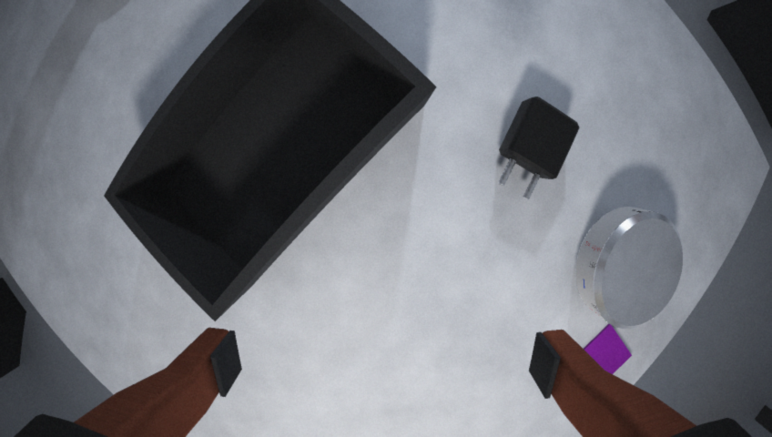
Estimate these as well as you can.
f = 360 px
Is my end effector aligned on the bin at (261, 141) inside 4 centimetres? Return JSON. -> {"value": false}
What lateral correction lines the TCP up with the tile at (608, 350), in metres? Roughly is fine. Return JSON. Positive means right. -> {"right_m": 0.18}
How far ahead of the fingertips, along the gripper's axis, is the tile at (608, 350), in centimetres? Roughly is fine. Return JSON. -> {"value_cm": 12}
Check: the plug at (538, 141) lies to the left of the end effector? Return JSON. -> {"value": false}
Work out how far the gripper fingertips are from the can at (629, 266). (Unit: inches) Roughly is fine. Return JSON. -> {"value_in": 7}
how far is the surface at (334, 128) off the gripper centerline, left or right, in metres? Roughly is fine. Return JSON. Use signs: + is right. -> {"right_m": -0.03}
